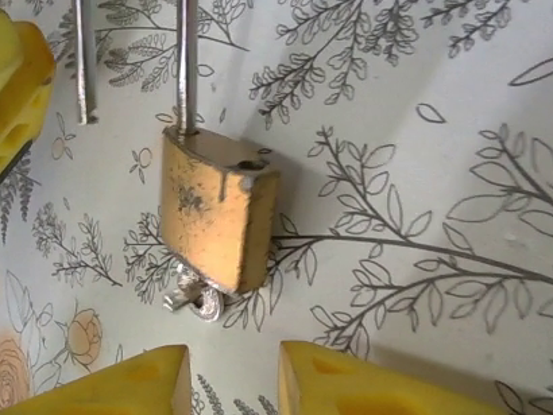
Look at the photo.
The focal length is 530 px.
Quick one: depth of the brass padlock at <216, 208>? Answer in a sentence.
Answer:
It's roughly 10.1 cm from the lens.
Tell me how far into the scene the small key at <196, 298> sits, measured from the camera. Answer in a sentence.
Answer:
The small key at <196, 298> sits about 12.4 cm away.
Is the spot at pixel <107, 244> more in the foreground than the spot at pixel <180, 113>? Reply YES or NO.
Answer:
NO
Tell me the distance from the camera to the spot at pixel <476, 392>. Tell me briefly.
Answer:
Close to 8.4 cm.
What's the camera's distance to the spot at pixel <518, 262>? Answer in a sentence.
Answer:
It's roughly 8.1 cm from the lens.
